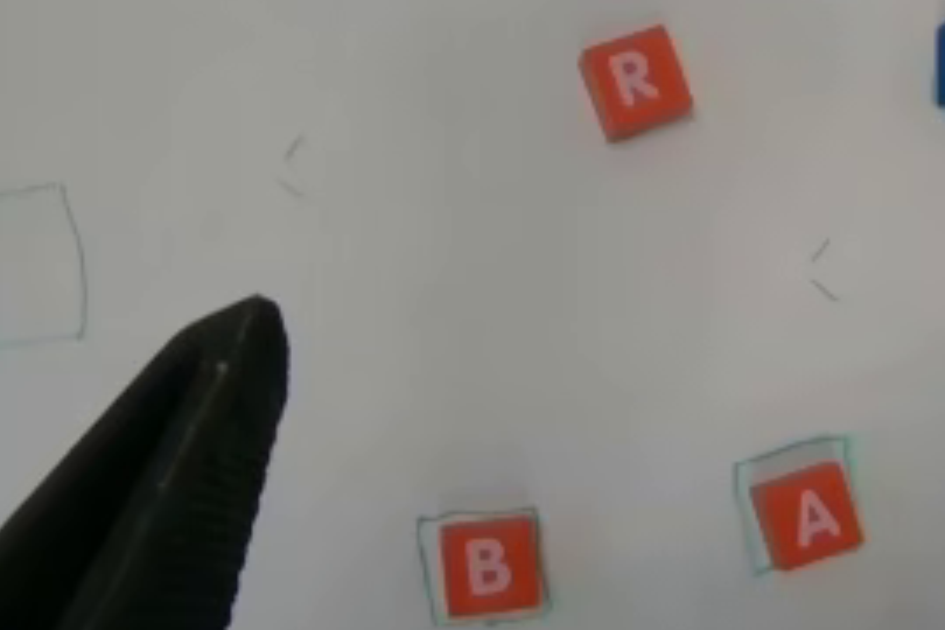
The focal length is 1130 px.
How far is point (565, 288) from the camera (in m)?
0.39
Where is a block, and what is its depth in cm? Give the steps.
Position in the image: (628, 68)
Endpoints: (620, 40), (653, 129)
Span in the image = √((653 − 620)² + (129 − 40)²) = 95 px
Actual span ≈ 3.2 cm
Distance from the camera = focal length × actual span ÷ span in the image = 1130 × 3.2 ÷ 95 = 38.1 cm
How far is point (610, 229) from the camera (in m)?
0.39
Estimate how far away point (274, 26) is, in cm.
37.6
